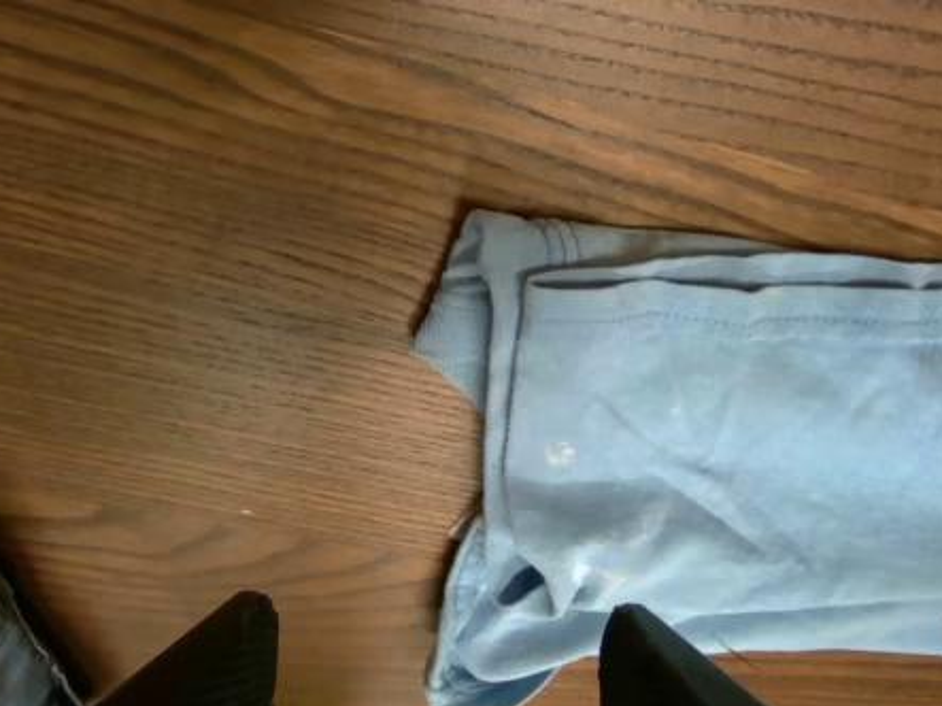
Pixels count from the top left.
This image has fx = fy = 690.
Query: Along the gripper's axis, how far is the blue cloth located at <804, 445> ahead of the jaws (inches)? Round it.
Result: 5 inches.
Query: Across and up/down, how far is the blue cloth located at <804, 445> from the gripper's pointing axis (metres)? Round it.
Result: 0.12 metres right, 0.05 metres down.
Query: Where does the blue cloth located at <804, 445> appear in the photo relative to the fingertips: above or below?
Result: Above.
